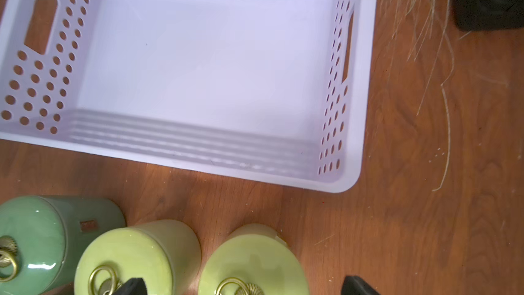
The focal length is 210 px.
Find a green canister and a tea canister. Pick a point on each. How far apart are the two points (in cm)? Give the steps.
Green canister: at (38, 232), depth: about 16.3 cm
Tea canister: at (151, 251), depth: about 15.3 cm
Difference in the image plane: about 9.5 cm
Depth difference = 16.3 - 15.3 = 1.0 cm
Straight-line distance = sqrt(difference in the image plane^2 + depth difference^2) = sqrt(9.5^2 + 1.0^2) = 9.6 cm
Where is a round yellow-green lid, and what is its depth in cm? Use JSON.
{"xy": [124, 249], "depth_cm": 15.2}
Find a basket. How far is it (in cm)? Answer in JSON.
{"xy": [219, 82], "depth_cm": 25.5}
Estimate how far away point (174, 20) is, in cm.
27.0
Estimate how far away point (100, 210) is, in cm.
21.6
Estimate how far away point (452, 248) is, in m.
0.214
